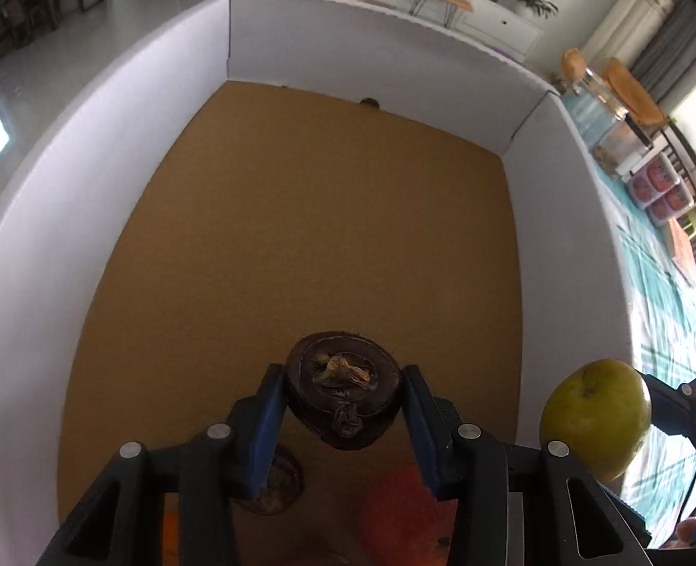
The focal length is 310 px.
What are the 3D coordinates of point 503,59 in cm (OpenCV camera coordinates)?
(13.1, -18.9, 18.4)

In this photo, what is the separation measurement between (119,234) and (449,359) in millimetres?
228

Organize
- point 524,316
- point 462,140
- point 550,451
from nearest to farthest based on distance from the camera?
1. point 550,451
2. point 524,316
3. point 462,140

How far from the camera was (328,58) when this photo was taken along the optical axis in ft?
0.701

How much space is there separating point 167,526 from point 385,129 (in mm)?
320

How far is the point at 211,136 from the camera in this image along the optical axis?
0.204 m

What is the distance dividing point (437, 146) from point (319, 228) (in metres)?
0.146

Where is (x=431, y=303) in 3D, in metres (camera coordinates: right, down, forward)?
(0.053, 0.013, 0.193)

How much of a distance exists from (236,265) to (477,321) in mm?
159

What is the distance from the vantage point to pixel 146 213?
170mm

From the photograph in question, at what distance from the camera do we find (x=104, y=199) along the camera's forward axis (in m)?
0.134

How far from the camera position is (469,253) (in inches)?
8.47

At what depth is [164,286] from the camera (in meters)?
0.158

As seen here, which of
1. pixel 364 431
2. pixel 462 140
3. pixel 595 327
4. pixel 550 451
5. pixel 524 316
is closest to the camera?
pixel 550 451

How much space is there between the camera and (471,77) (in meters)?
0.206

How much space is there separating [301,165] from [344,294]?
3.96 inches

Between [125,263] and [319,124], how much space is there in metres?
0.180

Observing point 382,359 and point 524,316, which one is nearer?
point 382,359

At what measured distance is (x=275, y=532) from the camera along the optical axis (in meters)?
0.122

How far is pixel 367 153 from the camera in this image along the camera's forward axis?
228 mm

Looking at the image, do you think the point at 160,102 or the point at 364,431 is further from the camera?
the point at 160,102

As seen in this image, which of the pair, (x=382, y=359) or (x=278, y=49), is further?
(x=278, y=49)

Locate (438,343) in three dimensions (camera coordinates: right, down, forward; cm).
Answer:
(5.6, 3.7, 18.3)
